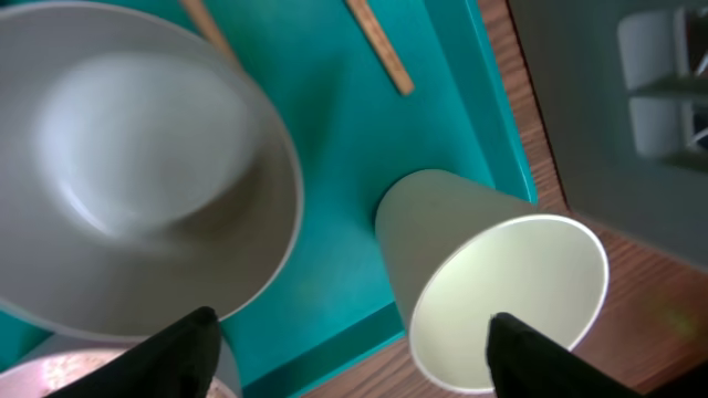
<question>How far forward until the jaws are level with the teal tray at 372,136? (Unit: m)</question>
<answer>0.105</answer>
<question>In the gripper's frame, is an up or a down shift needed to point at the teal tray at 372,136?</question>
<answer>up</answer>
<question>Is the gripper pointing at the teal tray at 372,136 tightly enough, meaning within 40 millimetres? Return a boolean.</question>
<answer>true</answer>
